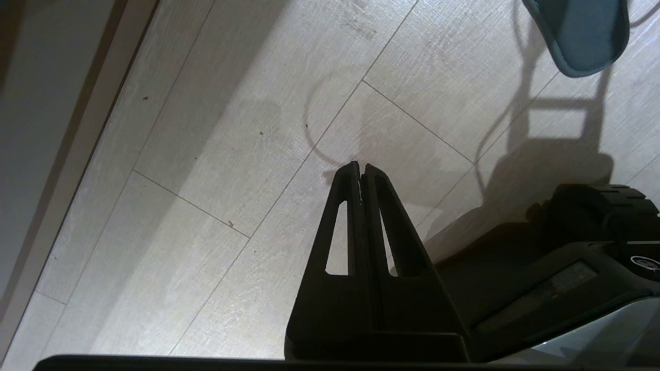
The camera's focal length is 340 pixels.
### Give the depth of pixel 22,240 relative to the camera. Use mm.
That's 498 mm.

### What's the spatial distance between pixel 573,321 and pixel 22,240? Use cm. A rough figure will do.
That's roughly 69 cm.

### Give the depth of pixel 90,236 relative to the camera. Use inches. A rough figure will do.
Close to 20 in.

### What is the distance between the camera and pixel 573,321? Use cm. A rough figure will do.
About 25 cm from the camera.

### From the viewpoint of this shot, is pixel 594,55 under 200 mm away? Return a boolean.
False

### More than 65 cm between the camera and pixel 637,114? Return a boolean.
False

